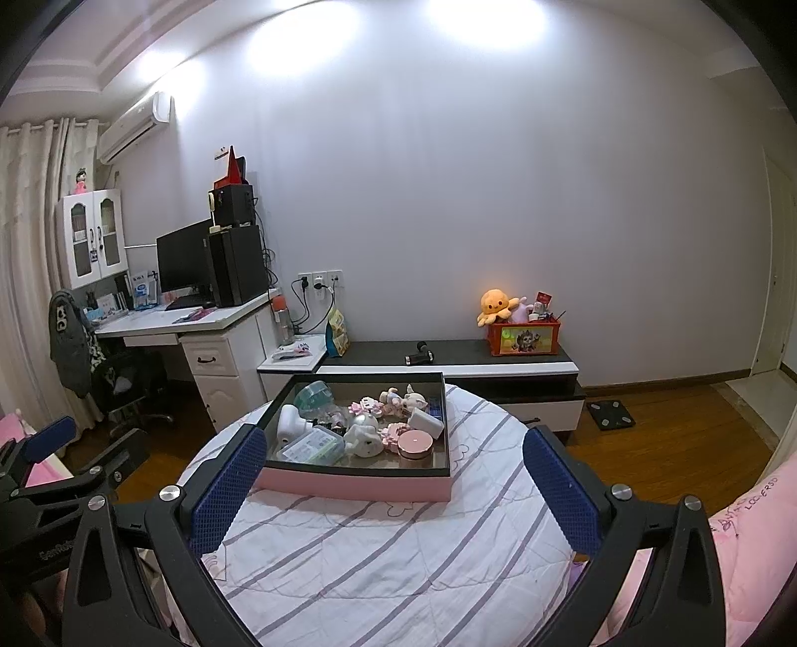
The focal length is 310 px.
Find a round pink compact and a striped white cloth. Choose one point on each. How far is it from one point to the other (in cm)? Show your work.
Round pink compact: at (415, 442), depth ≈ 37.2 cm
Striped white cloth: at (378, 558), depth ≈ 27.1 cm
Gap in the image plane ≈ 11.4 cm
Depth gap = 37.2 - 27.1 = 10.1 cm
Straight-line distance = √(gap in the image plane² + depth gap²) = √(11.4² + 10.1²) = 15.2 cm
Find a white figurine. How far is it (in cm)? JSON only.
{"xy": [363, 438], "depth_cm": 40.4}
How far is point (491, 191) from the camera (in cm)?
129.3
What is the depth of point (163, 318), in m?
1.327
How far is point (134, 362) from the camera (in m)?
1.422
